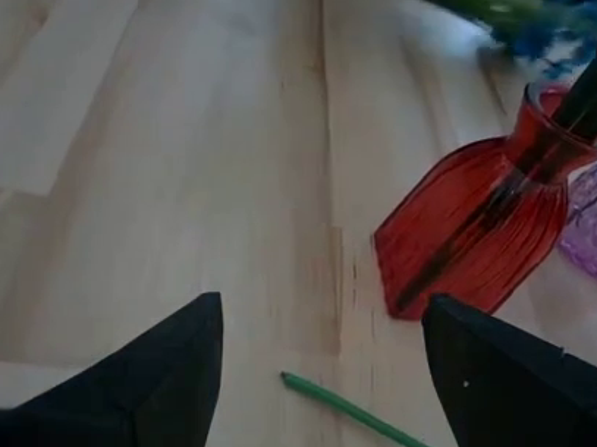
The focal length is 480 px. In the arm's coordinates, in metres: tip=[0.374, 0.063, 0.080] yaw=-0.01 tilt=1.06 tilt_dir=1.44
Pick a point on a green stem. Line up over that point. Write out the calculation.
Green stem: pixel (374, 424)
Going straight down, the gripper lands at: (258, 432)
Offset right in the picture ≈ 0.047 m
Offset up in the picture ≈ 0.006 m
Picture right, in the arm's axes = (cos(yaw), sin(yaw)) = (cos(-0.01), sin(-0.01)) = (1.000, -0.010)
Picture up, in the arm's axes = (-sin(yaw), cos(yaw)) = (0.010, 1.000)
Move = offset right × picture right + offset up × picture up = 0.047 × (1.000, -0.010) + 0.006 × (0.010, 1.000) = (0.047, 0.006) m
Goal = tip + move = (0.374, 0.063) + (0.047, 0.006) = (0.421, 0.069) m
Length of the move = √(0.047² + 0.006²) = 0.047 m
Lined up before moving (within 0.02 m)? 0.047 ≥ 0.02, so no
